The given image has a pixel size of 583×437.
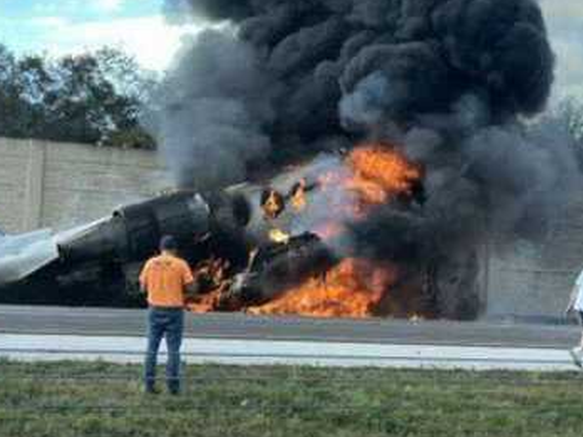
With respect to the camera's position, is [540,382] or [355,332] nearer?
[540,382]

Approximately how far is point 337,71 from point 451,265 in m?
5.75

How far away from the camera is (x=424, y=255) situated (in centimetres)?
3539

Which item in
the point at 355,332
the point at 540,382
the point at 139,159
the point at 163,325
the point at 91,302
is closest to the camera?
the point at 163,325

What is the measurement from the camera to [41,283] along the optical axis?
3193 cm

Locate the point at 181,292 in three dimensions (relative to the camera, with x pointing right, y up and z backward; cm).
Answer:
(-102, -68, -1339)

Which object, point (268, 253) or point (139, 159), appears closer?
point (268, 253)

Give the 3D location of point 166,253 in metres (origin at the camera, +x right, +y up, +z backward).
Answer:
(-1.20, -0.34, -13.81)

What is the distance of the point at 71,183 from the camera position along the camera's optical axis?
40.4 m

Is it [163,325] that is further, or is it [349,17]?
[349,17]

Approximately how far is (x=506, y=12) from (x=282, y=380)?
72.3 ft

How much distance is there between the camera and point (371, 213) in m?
33.6

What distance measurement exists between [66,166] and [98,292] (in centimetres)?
909

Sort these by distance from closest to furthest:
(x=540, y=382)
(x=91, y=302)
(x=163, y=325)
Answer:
(x=163, y=325)
(x=540, y=382)
(x=91, y=302)

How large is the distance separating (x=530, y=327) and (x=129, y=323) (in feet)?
40.3

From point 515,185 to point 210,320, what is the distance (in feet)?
36.5

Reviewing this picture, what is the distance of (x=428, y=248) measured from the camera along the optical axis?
35284 mm

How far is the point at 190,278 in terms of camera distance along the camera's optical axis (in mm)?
13725

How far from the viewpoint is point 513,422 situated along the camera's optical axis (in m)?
12.4

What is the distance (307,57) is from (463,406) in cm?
2436

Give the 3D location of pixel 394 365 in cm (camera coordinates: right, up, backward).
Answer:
(121, -173, -1698)

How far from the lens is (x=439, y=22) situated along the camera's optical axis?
34.3 m

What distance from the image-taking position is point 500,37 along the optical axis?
3436 centimetres
